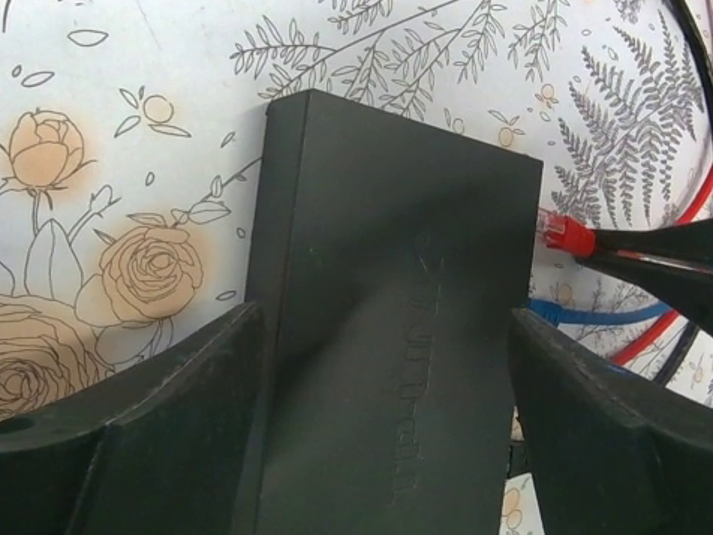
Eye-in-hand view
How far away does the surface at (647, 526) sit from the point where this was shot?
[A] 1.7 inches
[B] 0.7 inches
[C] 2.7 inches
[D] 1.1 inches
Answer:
[C]
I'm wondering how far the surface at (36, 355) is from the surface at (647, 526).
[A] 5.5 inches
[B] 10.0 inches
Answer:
[A]
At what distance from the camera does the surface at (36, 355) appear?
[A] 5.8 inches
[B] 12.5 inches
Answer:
[A]
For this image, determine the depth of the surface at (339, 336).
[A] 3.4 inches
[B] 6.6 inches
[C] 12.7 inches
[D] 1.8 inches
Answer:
[B]
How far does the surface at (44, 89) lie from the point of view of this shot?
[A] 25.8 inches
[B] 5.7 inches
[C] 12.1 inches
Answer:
[B]
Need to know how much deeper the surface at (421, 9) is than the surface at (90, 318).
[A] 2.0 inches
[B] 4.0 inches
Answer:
[A]
